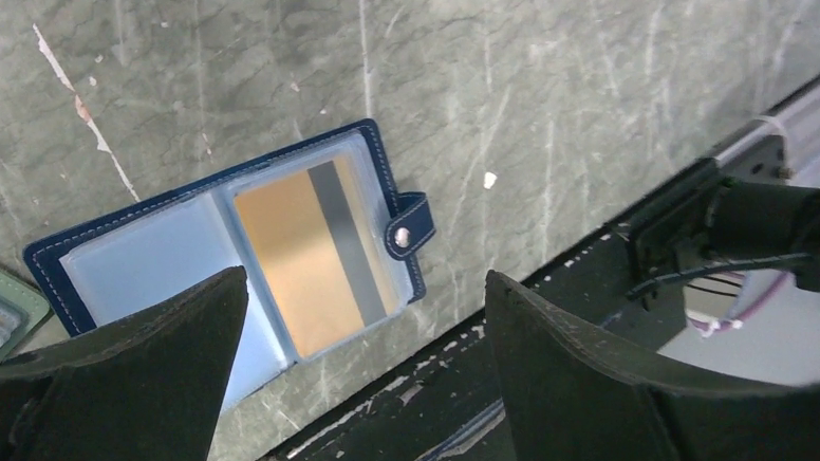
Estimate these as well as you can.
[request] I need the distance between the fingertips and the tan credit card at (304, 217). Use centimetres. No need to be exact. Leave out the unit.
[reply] 7
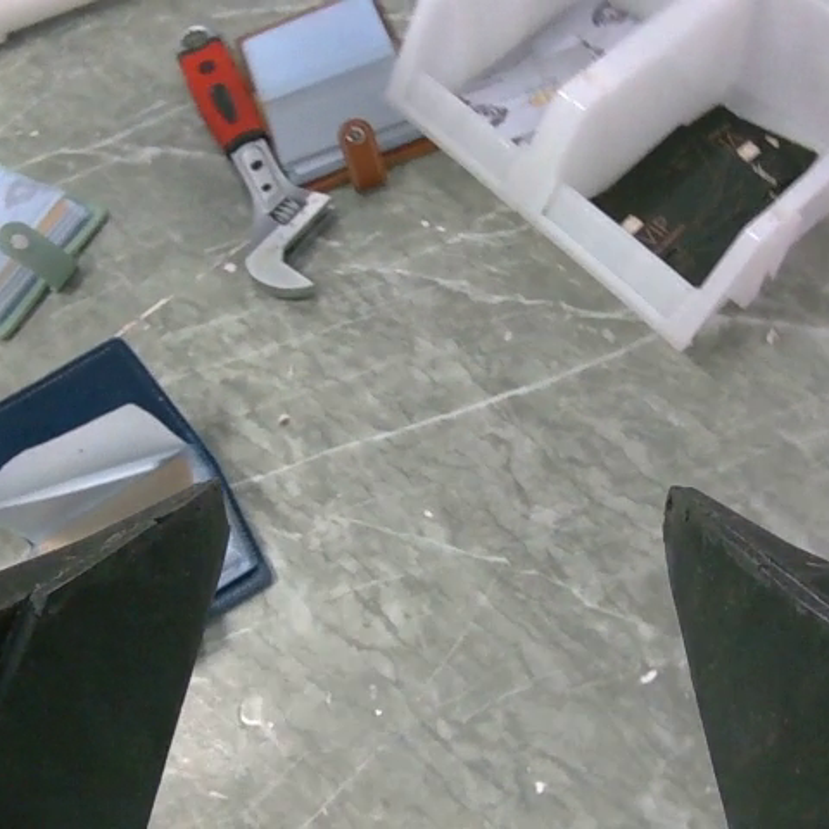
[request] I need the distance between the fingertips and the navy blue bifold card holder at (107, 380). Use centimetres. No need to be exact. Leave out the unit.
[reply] 28
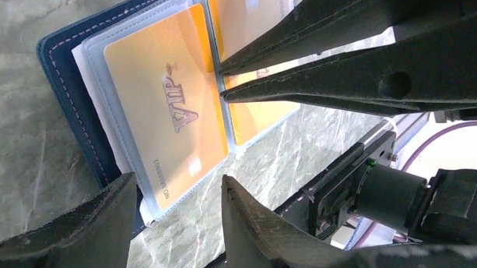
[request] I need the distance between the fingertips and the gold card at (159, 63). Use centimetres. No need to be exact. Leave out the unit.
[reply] 5
